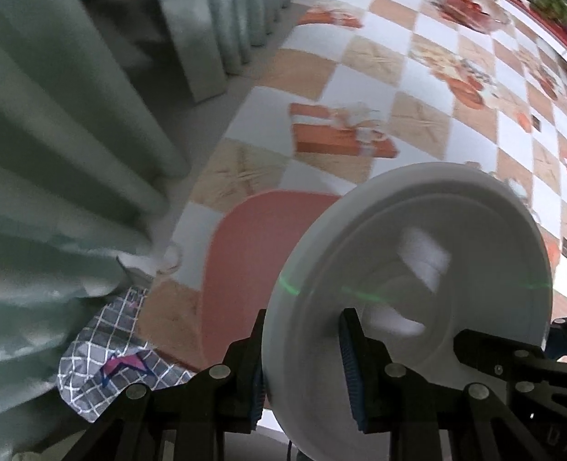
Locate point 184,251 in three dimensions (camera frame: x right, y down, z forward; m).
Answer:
(-0.077, 0.016, 0.209)

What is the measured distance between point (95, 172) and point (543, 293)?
0.616 meters

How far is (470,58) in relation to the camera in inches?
10.22

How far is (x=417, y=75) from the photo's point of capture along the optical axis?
24.6 centimetres

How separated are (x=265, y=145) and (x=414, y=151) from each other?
132 millimetres

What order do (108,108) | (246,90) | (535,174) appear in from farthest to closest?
1. (246,90)
2. (108,108)
3. (535,174)

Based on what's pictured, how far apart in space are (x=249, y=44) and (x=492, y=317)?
1003mm

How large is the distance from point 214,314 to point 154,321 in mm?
69

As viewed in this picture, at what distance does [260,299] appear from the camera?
176 mm

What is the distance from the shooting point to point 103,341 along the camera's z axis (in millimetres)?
481

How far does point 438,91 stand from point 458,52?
0.103 m

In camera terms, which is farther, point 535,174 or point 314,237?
point 535,174

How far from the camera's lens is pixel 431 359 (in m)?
0.125

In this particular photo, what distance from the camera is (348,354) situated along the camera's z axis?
0.298ft

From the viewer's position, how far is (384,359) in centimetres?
8.2

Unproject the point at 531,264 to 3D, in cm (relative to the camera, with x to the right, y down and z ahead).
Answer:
(11.8, 1.4, 9.6)

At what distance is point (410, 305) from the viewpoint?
0.422 feet

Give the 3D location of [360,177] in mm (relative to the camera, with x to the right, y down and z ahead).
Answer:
(62, -44, 221)

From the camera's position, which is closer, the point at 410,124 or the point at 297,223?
the point at 297,223

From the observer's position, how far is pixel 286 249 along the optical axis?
0.183m

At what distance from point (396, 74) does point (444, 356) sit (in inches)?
10.44

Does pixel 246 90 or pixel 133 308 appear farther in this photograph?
pixel 246 90

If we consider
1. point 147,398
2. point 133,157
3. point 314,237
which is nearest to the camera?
point 147,398
